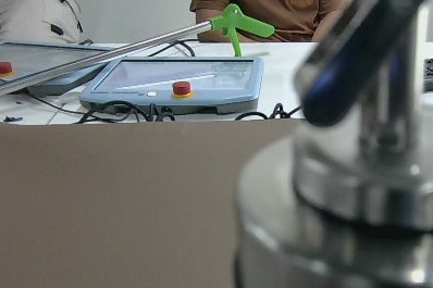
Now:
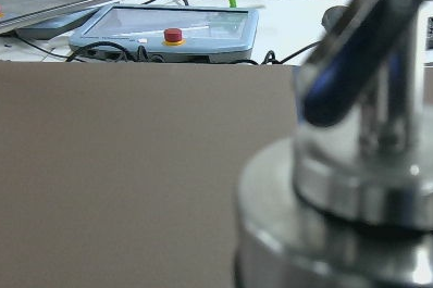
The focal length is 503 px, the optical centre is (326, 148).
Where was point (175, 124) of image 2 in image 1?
[190, 185]
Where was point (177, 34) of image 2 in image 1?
[186, 87]
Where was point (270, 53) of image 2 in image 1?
[278, 106]
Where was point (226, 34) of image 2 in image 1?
[233, 84]
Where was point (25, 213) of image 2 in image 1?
[47, 286]
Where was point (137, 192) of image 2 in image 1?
[156, 260]
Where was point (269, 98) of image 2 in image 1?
hidden
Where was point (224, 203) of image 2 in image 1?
hidden
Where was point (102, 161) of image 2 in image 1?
[120, 227]
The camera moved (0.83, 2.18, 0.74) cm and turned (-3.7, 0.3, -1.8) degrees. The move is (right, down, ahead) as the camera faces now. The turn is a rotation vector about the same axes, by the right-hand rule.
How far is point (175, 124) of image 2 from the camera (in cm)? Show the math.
Match in image 1: (190, 185)
Lens distortion: small
Without the rotation = (190, 185) rotated by (3.7, -0.3, 1.8) degrees = (187, 148)
Parallax in y = 148 − 124 = 24 px
Pixels from centre = 148 − 148 = 0 px
Depth = (focal length × move down − pixels from centre × move ahead) ÷ parallax = (503 × 2.18 − 0 × 0.74) ÷ 24 = (1096.54 − 0) ÷ 24 = 1096.54 ÷ 24 = 45.7 cm
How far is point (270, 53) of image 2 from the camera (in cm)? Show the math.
Match in image 1: (278, 106)
Lens distortion: small
Without the rotation = (278, 106) rotated by (3.7, -0.3, 1.8) degrees = (277, 71)
Parallax in y = 71 − 53 = 18 px
Pixels from centre = 71 − 148 = -77 px
Depth = (focal length × move down − pixels from centre × move ahead) ÷ parallax = (503 × 2.18 − (-77) × 0.74) ÷ 18 = (1096.54 − (-56.98)) ÷ 18 = 1153.52 ÷ 18 = 64.1 cm
